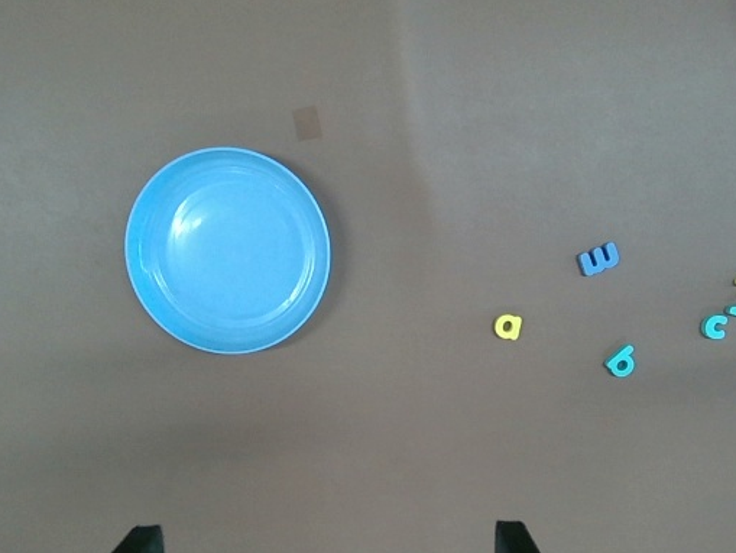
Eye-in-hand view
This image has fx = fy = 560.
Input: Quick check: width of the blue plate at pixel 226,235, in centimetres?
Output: 19.5 cm
